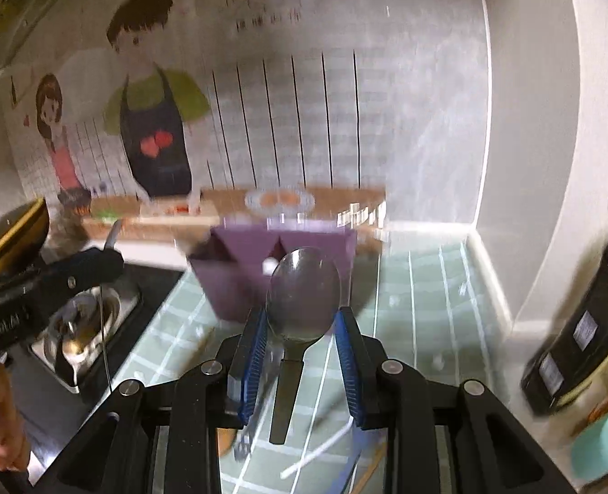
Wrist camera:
Q1. Where along the depth axis is the spot at 522,223, counting from the camera, in millimetres?
A1. Around 229 mm.

Q2. I want to know how far the spot at 436,420 is from the camera. Answer in millimetres.
A2. 65 mm, roughly.

Q3. If I'm looking through this camera, how far away is the spot at 384,284, in millimetres?
A3. About 390 mm from the camera.

Q4. Distance from camera to the spot at 280,122: does it exceed 300 mm? (yes/no)
A4. yes

Q5. How much depth separates the spot at 361,467 from the spot at 405,335, in millimetres?
A5. Around 120 mm deeper.

Q6. Distance of the spot at 82,378 from the lens, in millimetres?
A6. It's about 261 mm away.

